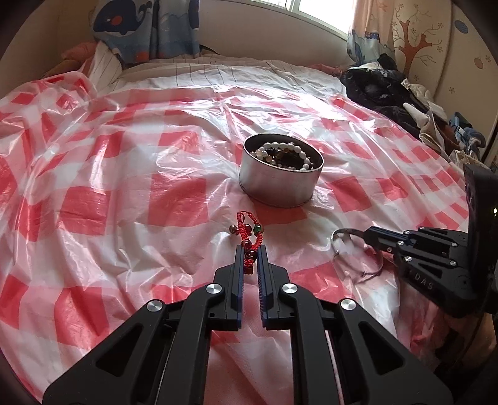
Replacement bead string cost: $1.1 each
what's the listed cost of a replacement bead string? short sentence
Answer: A replacement bead string costs $1.1.
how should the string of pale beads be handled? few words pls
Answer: Grip gently, don't pull the string.
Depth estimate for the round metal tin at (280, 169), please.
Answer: 18.4cm
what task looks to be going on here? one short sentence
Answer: The gripper is handling a red beaded item near an open tin, perhaps to put it inside.
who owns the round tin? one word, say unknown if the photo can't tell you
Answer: Unknown
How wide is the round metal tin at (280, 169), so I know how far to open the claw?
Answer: 8.8cm
